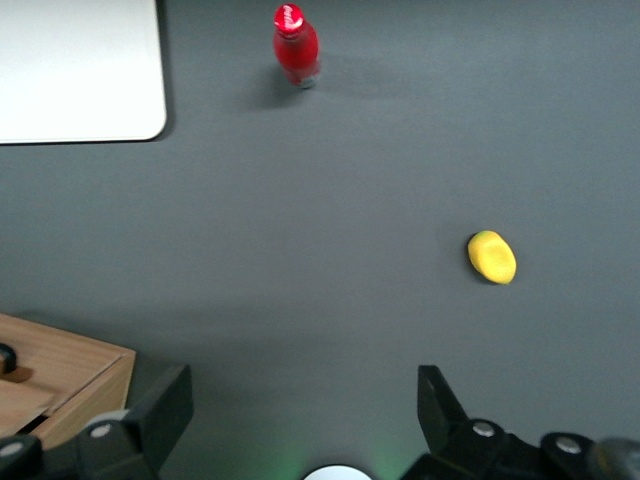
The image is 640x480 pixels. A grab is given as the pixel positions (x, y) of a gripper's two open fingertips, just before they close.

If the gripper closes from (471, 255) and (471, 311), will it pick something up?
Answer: No

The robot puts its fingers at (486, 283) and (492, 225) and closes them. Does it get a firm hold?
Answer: Yes

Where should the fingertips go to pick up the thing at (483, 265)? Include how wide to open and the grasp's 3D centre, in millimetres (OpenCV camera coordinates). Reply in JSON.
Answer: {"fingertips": [[467, 270], [509, 242]], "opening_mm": 75, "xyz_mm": [249, 25, 583]}

